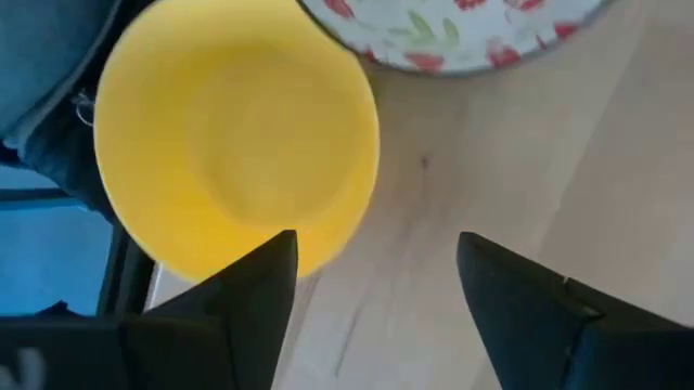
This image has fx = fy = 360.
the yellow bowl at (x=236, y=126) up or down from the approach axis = up
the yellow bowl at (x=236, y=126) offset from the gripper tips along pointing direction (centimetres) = 11.2
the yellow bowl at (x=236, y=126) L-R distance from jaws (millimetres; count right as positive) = -73
